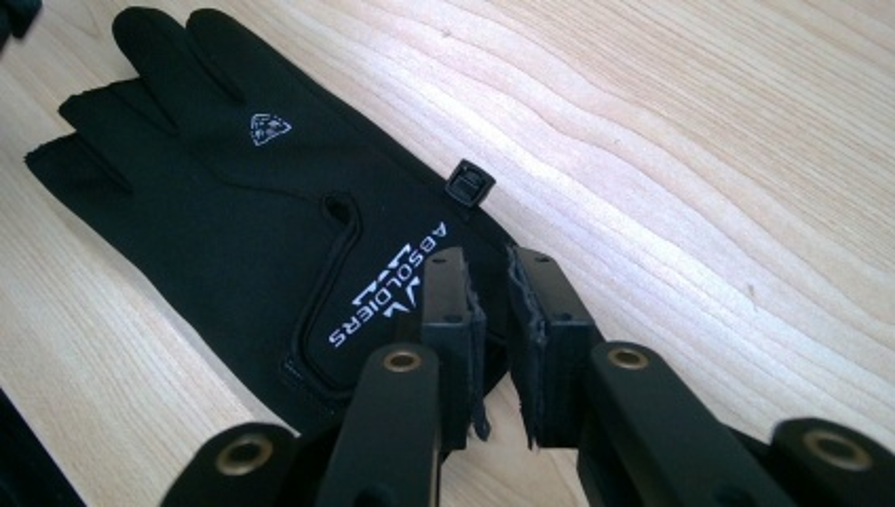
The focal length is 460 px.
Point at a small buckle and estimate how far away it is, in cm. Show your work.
Pixel: (471, 182)
Edges: (452, 173), (485, 195)
Apparent size = sqrt((485 - 452)**2 + (195 - 173)**2) = 40 px
Actual size ~ 1.4 cm
Distance from the camera = focal length * actual size / apparent size = 460 * 1.4 / 40 = 16.1 cm
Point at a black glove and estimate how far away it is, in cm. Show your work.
Pixel: (277, 216)
Edges: (214, 347), (360, 115)
Apparent size = sqrt((360 - 214)**2 + (347 - 115)**2) = 274 px
Actual size ~ 9.7 cm
Distance from the camera = focal length * actual size / apparent size = 460 * 9.7 / 274 = 16.3 cm
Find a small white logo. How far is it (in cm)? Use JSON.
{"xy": [269, 125], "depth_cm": 16.9}
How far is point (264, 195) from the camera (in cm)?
16.1
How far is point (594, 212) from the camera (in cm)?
18.1
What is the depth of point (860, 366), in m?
0.16
